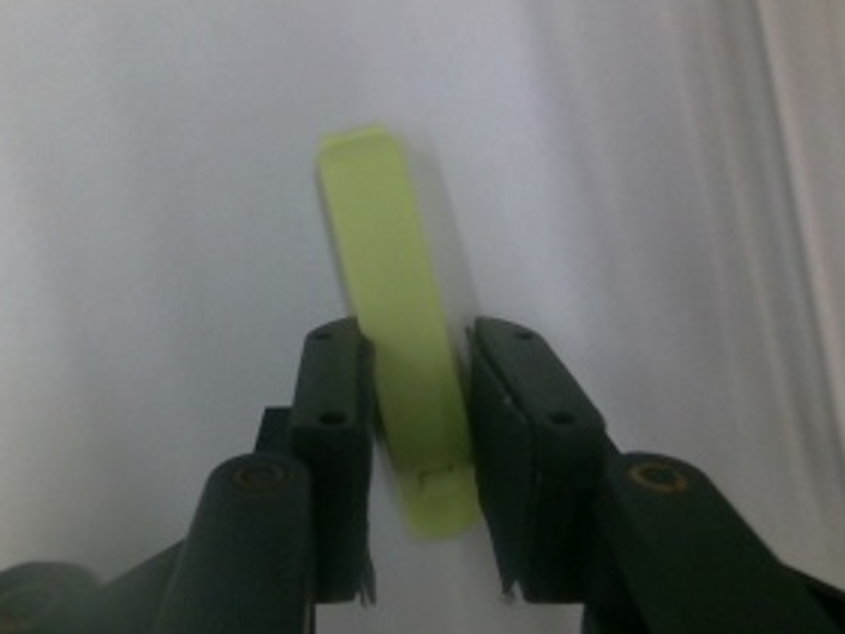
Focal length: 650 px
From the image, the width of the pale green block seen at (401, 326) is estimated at 1.1 centimeters.
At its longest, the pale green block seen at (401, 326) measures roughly 6.5 centimeters.
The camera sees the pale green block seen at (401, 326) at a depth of 9.2 centimeters.
